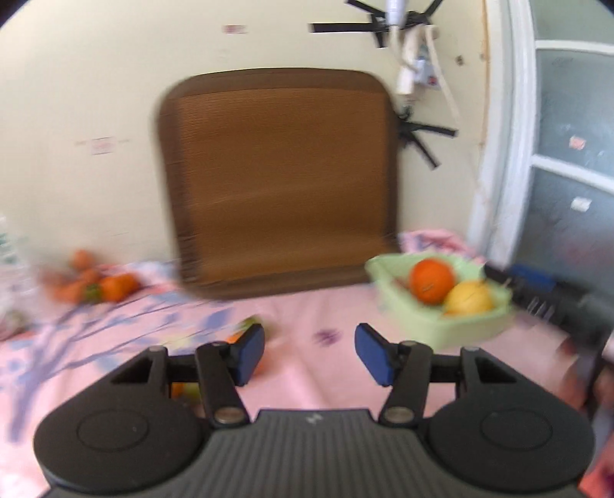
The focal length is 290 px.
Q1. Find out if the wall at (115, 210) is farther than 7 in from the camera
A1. yes

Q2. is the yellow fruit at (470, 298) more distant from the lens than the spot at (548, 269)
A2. no

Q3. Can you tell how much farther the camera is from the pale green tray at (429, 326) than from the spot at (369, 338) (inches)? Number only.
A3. 4.9

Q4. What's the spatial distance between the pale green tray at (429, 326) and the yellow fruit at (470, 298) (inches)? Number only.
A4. 3.2

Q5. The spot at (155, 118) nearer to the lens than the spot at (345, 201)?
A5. yes

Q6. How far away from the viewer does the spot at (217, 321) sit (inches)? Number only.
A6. 12.5

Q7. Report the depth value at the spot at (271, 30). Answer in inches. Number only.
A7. 12.8

